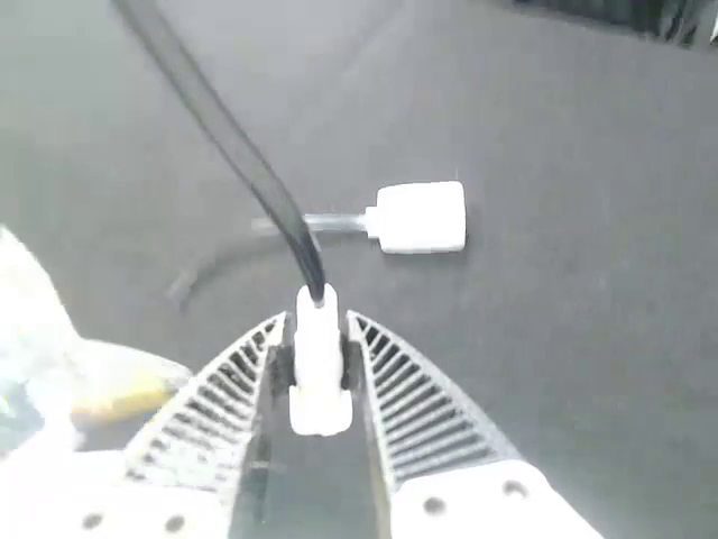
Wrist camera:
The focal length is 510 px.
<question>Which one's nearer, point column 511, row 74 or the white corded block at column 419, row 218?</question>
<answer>white corded block at column 419, row 218</answer>
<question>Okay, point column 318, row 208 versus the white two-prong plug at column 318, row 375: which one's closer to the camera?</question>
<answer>white two-prong plug at column 318, row 375</answer>
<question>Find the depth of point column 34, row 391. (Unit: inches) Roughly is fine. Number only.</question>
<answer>11</answer>
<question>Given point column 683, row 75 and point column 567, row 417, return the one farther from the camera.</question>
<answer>point column 683, row 75</answer>
